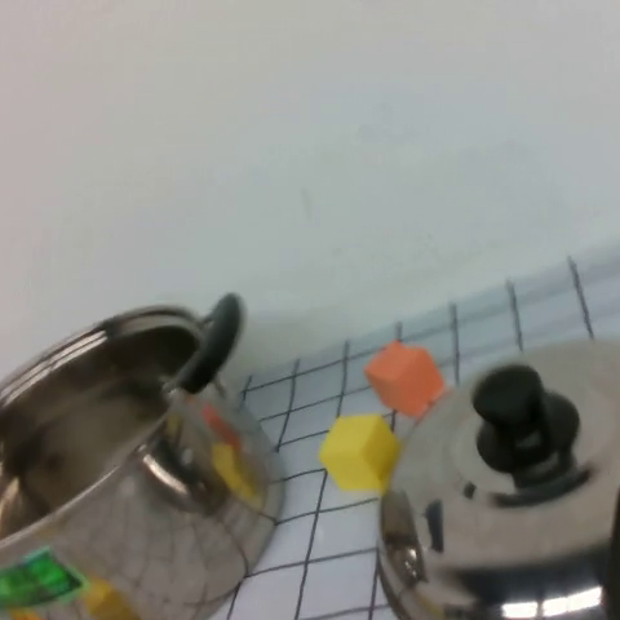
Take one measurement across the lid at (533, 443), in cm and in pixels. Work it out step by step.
True span ≈ 10.9 cm
Endpoints: (491, 369), (603, 565)
Span in pixels = √((603 - 491)² + (565 - 369)²) = 226 px
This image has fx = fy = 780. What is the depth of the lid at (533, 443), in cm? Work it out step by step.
Depth = focal length × true span / span in pixels = 780 × 10.9 / 226 = 37.6 cm
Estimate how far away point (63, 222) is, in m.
0.63
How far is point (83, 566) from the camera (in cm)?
41.9
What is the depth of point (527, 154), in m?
0.56
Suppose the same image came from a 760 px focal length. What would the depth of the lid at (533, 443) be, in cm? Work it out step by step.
Depth = focal length × true span / span in pixels = 760 × 10.9 / 226 = 36.7 cm
